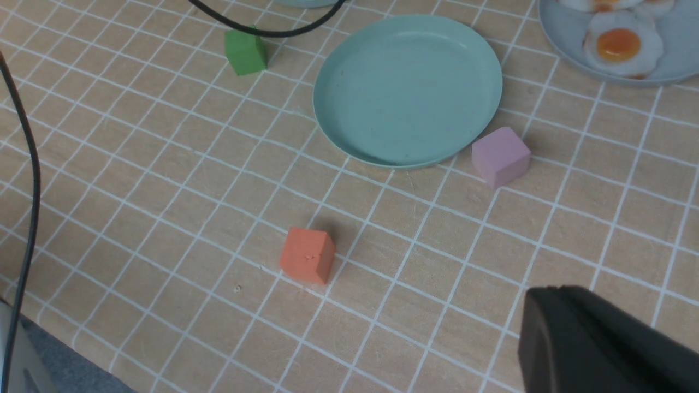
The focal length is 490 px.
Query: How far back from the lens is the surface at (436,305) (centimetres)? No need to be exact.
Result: Roughly 41 cm
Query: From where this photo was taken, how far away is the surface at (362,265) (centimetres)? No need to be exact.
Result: Roughly 44 cm
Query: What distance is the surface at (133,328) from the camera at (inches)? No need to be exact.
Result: Roughly 18 in
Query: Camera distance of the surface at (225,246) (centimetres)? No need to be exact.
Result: Roughly 47 cm
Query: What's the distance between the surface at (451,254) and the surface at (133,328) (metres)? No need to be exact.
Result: Roughly 0.29 m
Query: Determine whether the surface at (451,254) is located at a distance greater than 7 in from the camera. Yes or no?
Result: Yes
